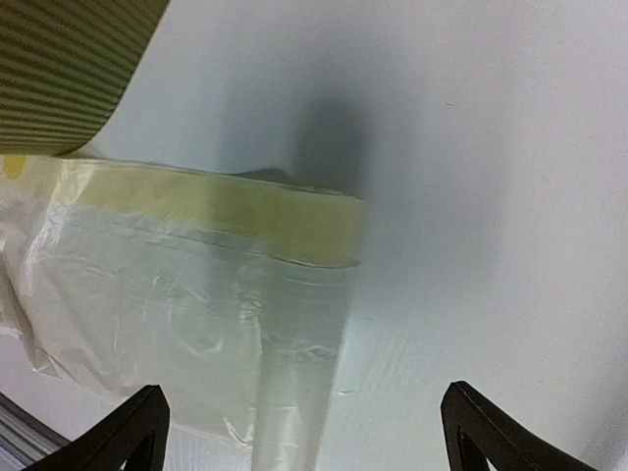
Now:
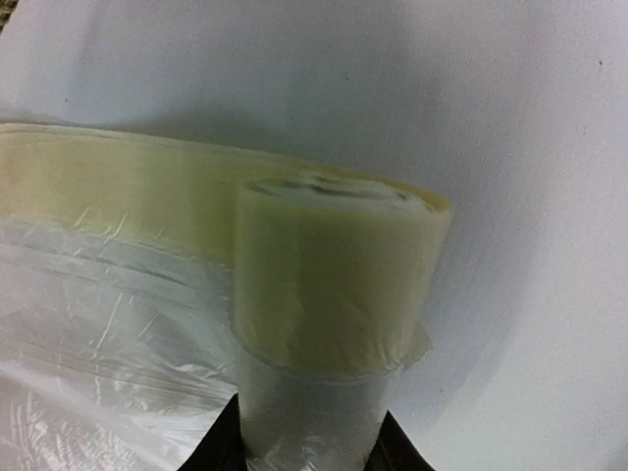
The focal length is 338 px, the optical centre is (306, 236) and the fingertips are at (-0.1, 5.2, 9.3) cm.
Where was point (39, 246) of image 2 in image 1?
[145, 229]
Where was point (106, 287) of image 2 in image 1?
[183, 252]
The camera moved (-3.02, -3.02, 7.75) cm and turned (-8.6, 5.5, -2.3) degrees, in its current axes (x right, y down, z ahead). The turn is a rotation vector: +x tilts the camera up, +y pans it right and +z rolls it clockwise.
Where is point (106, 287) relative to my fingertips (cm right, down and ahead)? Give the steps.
In image 1: (183, 252)
Lens distortion: too large to triangulate
Depth by eye: about 8.2 cm
Right of the camera: about -5.6 cm
Down from the camera: about 1.4 cm
Offset = (right, down, depth) - fingertips = (-5.6, 1.4, 8.2) - (-0.1, 5.2, 9.3) = (-5.5, -3.8, -1.1) cm
Would the fingertips close on that exact spot? no
